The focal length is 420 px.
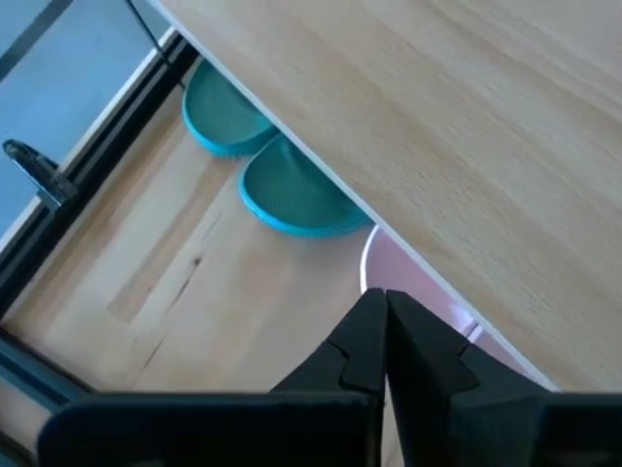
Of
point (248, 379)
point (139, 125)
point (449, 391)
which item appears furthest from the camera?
point (139, 125)

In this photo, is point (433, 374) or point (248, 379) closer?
point (433, 374)

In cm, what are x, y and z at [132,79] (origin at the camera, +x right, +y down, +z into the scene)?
(-15.0, -13.0, 37.1)

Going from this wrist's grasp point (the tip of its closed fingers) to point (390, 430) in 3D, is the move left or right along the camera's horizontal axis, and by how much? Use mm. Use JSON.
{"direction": "right", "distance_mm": 32}

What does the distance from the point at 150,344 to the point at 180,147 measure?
15.6 cm

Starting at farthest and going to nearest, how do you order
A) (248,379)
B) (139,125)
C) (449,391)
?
(139,125) → (248,379) → (449,391)

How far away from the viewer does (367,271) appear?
0.30m

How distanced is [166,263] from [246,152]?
105 millimetres

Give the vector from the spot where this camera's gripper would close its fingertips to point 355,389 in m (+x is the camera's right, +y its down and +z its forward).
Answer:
(-0.015, 0.001, -0.051)

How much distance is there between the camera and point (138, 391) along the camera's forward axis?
0.31 metres

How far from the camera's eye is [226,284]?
31.9cm

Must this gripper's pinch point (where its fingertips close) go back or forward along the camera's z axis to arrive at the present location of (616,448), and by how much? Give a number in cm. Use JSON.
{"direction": "back", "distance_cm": 7.4}

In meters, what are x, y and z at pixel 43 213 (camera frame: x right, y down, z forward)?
(-0.214, -0.016, 0.359)

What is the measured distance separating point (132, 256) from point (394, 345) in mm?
293

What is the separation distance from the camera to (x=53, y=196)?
35.3cm

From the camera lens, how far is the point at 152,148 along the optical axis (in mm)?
358

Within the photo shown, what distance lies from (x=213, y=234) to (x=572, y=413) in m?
0.31

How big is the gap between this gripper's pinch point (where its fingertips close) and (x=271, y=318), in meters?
0.21

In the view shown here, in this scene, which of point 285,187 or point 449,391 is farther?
point 285,187

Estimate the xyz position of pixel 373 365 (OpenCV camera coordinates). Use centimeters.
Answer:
(1.0, 2.0, 6.4)

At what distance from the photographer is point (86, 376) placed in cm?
31.6

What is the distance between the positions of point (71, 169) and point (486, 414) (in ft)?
1.27

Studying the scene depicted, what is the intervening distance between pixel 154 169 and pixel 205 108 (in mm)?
64

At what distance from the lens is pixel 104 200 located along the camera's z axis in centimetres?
35.1

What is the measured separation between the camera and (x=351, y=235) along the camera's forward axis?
1.032 ft

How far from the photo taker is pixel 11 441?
0.32m

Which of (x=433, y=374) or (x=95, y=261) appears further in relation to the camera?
(x=95, y=261)
